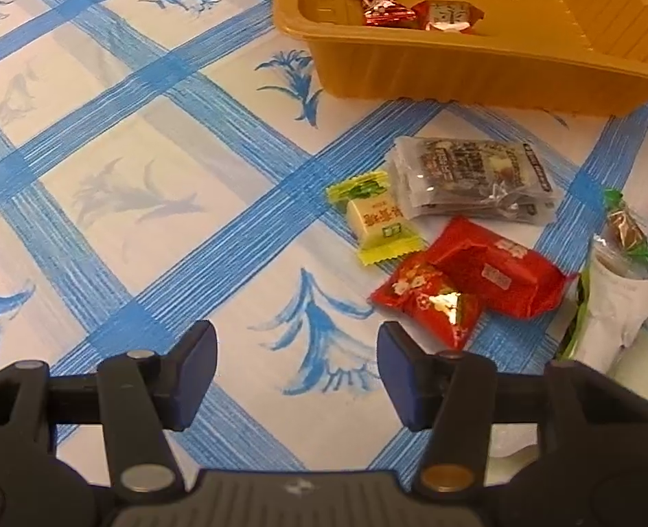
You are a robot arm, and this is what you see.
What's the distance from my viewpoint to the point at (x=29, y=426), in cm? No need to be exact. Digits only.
7
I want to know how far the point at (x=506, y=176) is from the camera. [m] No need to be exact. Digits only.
0.24
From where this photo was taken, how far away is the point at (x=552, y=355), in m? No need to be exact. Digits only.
0.22
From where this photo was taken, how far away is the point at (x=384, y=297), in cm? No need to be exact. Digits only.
22
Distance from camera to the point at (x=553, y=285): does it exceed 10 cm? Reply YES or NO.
YES.
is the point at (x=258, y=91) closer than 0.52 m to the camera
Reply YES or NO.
YES.
